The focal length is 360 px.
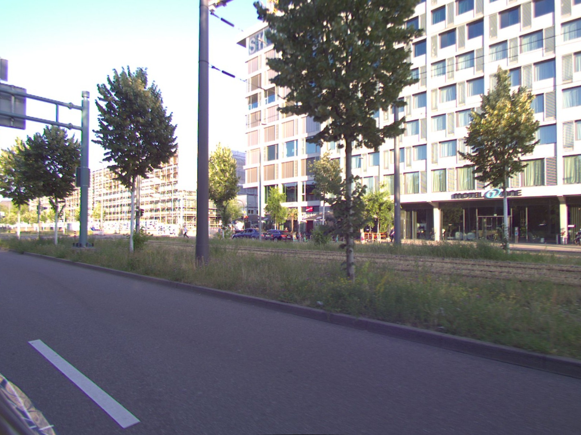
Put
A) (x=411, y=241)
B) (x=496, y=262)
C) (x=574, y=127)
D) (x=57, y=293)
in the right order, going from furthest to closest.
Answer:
1. (x=574, y=127)
2. (x=411, y=241)
3. (x=496, y=262)
4. (x=57, y=293)

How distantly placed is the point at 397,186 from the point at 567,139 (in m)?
16.0

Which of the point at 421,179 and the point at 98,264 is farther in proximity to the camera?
the point at 421,179

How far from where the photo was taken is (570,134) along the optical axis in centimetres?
2964

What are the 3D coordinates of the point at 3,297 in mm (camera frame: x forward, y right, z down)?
(7736, -5932, 1599)

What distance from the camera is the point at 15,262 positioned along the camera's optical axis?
1542 cm

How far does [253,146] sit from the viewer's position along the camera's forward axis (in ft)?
203

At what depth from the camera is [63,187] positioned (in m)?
20.4

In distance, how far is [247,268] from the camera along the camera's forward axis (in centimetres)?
969

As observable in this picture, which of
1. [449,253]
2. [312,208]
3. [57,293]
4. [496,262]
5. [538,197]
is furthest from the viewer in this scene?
[312,208]

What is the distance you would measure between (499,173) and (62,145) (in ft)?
72.5

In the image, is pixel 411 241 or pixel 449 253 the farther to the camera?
pixel 411 241

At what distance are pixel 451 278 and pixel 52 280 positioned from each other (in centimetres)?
1012

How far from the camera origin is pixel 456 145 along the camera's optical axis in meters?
36.4

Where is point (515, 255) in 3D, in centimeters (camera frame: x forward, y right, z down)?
(1286, 818, 134)

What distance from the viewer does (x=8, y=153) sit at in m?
27.3

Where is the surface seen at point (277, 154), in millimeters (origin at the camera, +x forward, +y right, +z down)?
(57902, -2034, -9747)

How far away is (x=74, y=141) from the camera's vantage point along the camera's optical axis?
2128 centimetres

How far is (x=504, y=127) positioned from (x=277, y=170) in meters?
44.9

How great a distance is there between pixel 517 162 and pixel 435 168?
24603mm

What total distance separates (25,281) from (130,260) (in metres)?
2.54

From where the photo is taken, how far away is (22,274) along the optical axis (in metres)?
11.3

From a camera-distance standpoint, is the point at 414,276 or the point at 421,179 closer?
the point at 414,276
